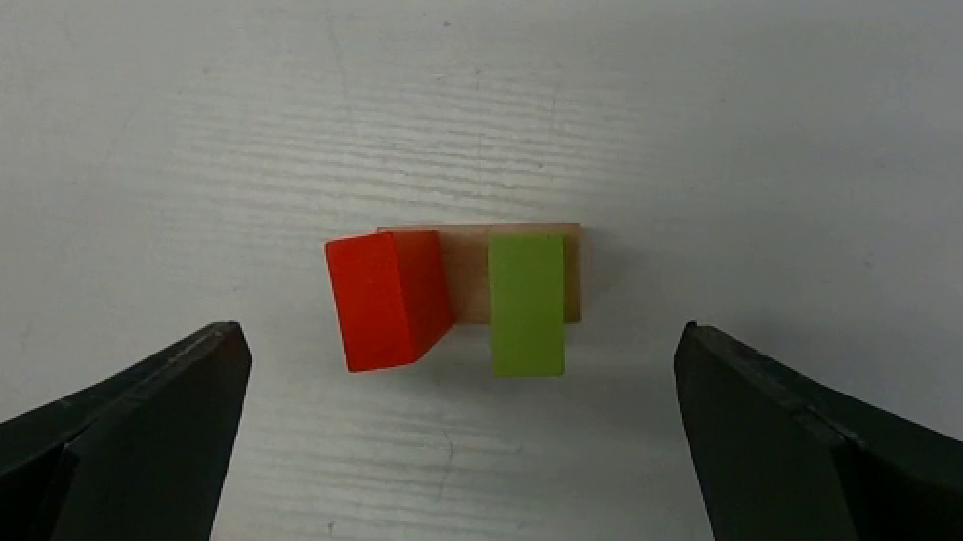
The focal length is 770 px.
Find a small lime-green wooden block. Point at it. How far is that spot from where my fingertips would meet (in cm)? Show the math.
Where the fingertips would meet: at (456, 343), depth ≈ 14.9 cm
Small lime-green wooden block: at (526, 262), depth ≈ 13.6 cm
Ahead = object depth − fingertip depth = 13.6 − 14.9 = -1.3 cm
Right of the fingertips ≈ 1.2 cm
Down from the fingertips ≈ -1.6 cm
Total distance = √(ahead² + right² + down²) = √((-1.3)² + 1.2² + (-1.6)²) = 2.4 cm
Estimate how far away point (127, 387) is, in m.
0.108
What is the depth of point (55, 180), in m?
0.225
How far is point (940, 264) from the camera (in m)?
0.195
